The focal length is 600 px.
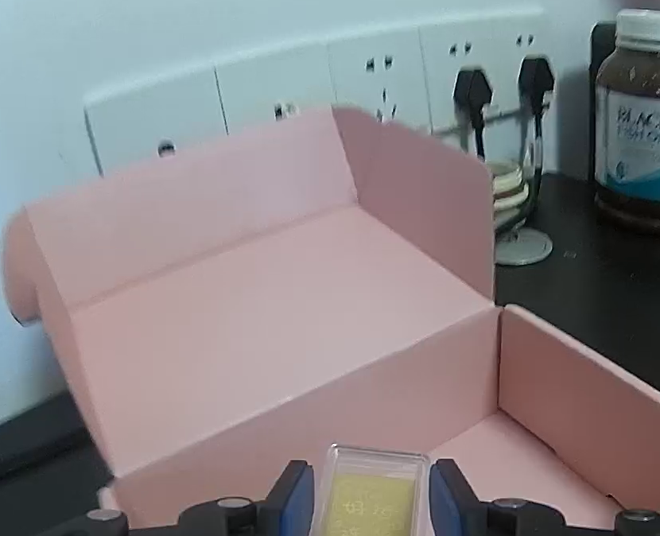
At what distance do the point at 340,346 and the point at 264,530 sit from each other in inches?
5.12

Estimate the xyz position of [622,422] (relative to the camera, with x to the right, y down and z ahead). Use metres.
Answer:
(0.105, 0.054, 0.191)

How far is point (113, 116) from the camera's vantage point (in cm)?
33.6

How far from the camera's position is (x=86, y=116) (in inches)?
12.93

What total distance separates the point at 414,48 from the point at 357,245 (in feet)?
0.76

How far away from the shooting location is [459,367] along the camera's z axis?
241mm

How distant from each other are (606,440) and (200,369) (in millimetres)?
159

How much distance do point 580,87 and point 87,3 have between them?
0.47 metres

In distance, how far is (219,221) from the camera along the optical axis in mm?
296

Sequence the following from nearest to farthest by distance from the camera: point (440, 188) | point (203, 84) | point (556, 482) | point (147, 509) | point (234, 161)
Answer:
point (147, 509), point (556, 482), point (440, 188), point (234, 161), point (203, 84)

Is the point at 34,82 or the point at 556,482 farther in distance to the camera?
the point at 34,82

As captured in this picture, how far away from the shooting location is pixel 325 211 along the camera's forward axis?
31.4 cm

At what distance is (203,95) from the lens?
36.4cm

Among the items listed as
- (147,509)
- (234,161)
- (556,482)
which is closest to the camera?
(147,509)

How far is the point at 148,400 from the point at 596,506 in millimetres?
181

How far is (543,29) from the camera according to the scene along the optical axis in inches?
20.22

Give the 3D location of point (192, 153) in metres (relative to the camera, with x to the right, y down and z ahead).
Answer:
(-0.068, -0.057, 0.287)

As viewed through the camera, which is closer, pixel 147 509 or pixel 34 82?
pixel 147 509

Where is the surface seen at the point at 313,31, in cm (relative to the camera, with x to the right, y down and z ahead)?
(-1.3, -16.8, 40.0)

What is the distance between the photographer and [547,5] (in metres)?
0.52

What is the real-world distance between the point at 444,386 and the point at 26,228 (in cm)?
19.9

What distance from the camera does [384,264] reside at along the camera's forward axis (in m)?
0.27

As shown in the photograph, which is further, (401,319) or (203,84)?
(203,84)
